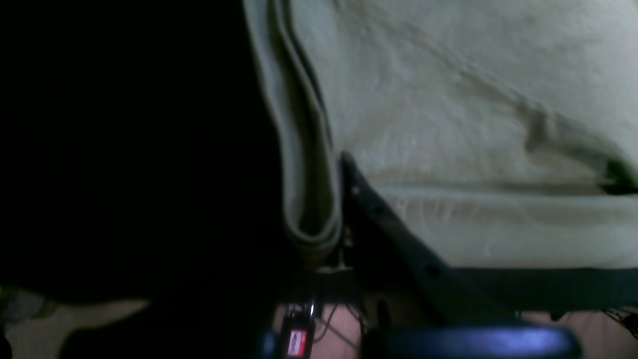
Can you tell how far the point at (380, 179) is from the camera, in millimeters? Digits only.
146
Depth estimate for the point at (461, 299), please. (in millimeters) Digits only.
57
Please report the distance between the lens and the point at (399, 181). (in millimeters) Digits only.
149
